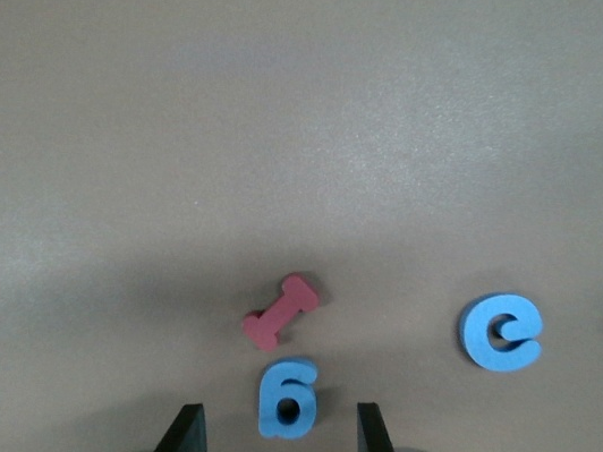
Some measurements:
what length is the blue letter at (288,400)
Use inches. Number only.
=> 1.3
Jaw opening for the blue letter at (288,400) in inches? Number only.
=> 0.9
